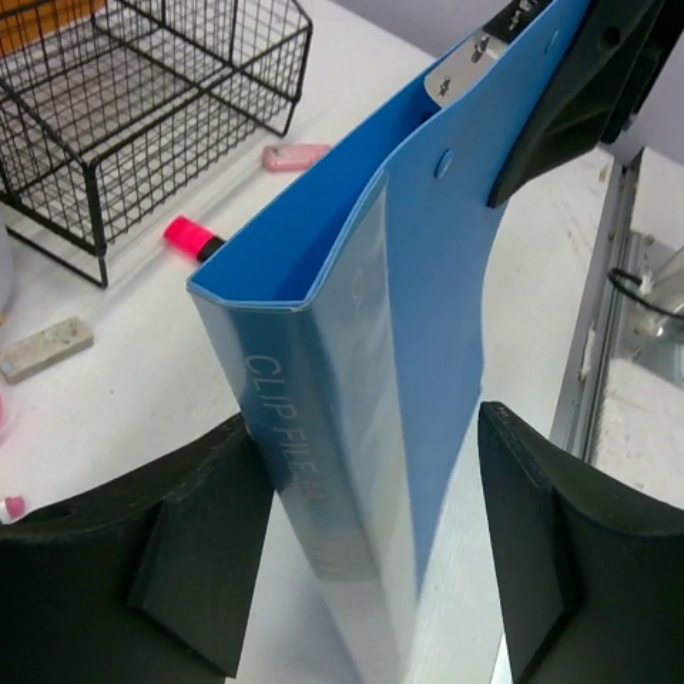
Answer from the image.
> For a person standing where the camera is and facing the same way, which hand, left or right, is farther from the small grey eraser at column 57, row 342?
Right.
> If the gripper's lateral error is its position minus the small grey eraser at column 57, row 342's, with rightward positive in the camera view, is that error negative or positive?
Positive.
